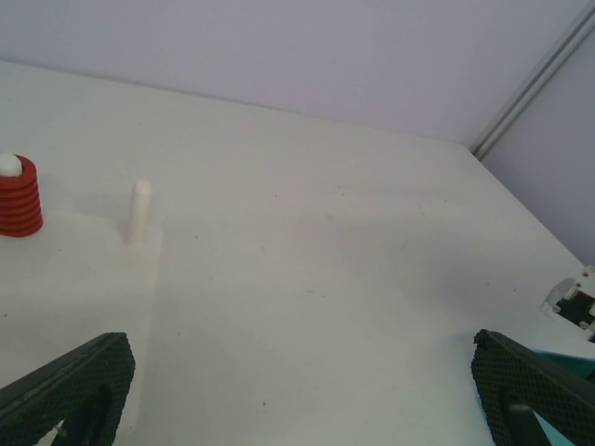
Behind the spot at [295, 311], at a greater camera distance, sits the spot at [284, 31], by 7 inches.
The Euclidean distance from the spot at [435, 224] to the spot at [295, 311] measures 11 inches.
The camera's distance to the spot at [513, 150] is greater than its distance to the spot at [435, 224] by 10 inches.
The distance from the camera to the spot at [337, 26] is 20 inches.
